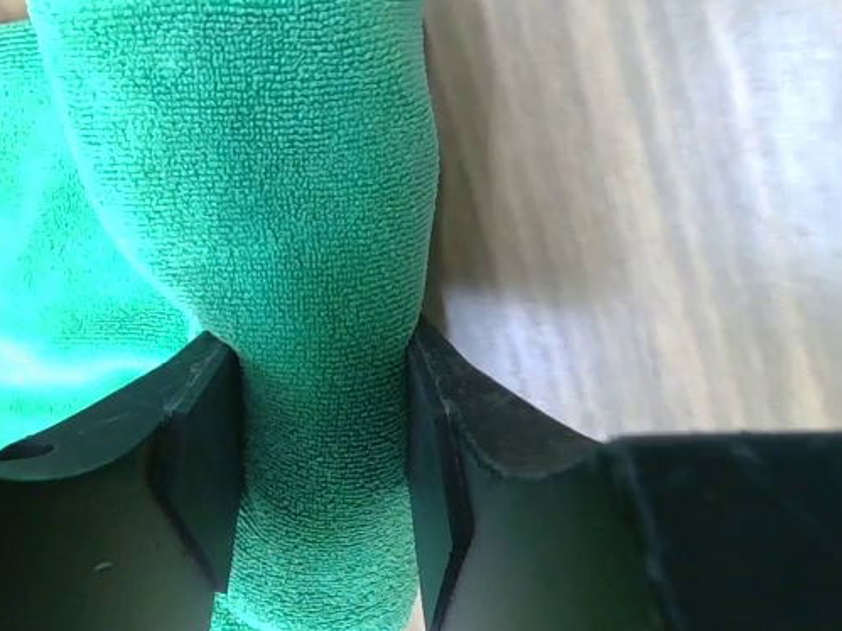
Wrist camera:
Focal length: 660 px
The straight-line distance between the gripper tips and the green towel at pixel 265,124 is 0.056 m.
